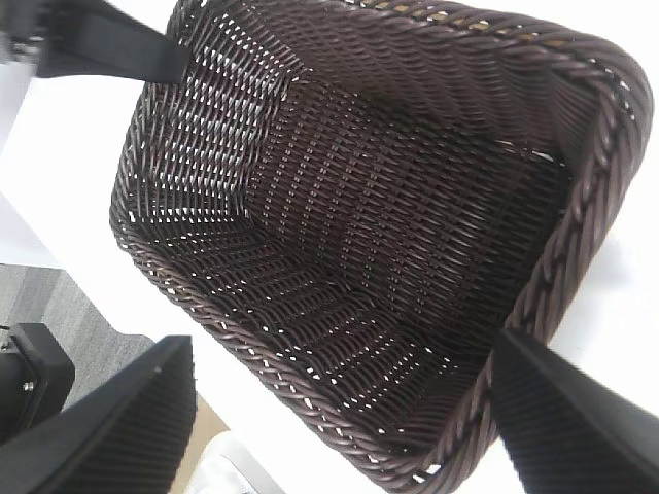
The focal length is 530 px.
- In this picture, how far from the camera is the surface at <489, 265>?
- 29.1 centimetres
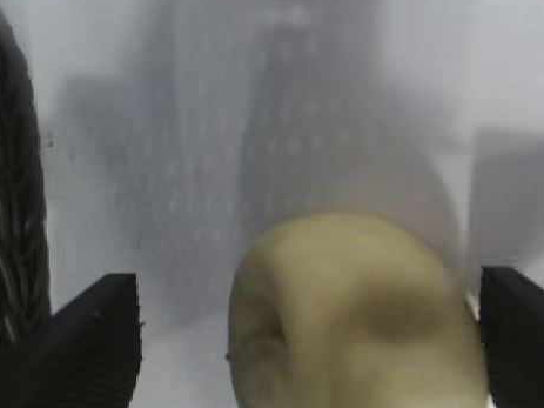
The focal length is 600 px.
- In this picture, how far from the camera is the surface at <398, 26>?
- 11.9 centimetres
